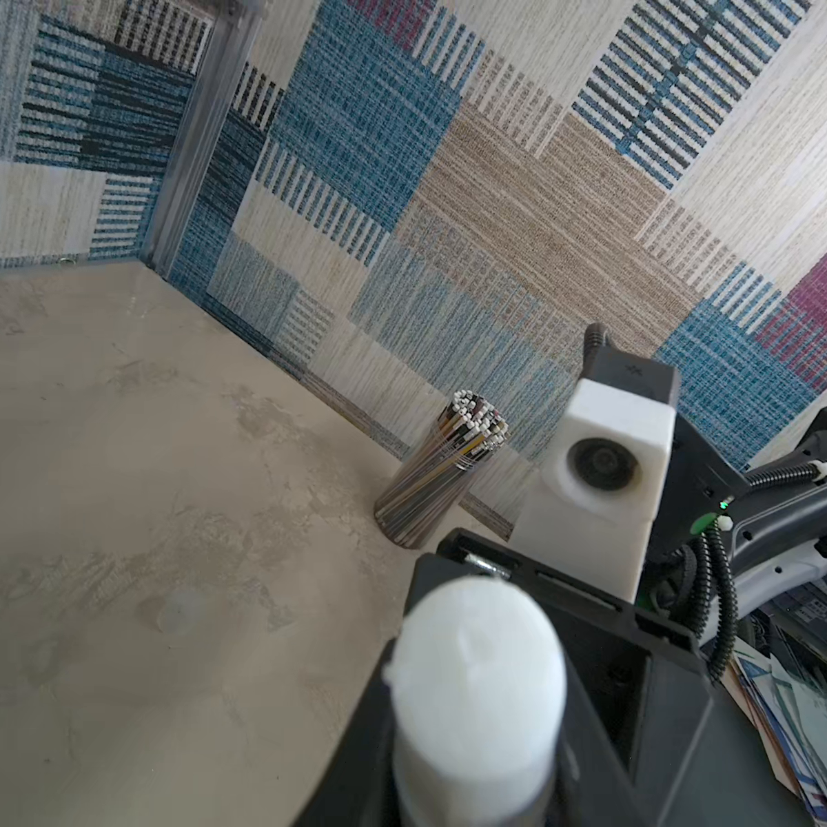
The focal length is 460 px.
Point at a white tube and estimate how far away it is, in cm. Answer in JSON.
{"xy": [476, 670], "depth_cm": 6.0}
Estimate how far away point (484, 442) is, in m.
0.522
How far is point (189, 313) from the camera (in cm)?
66.4
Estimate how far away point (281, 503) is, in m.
0.517
